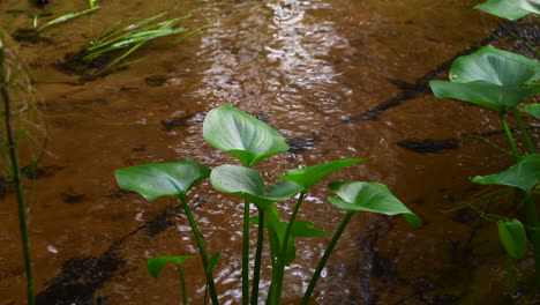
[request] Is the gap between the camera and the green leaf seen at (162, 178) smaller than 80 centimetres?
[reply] No.
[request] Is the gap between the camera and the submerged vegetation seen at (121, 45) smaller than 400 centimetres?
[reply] Yes.
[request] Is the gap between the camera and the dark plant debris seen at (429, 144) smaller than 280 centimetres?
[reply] Yes.
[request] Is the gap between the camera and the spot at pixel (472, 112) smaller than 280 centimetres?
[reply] Yes.
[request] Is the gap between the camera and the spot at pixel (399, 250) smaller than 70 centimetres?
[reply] No.
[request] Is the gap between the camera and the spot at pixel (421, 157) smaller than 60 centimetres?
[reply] No.
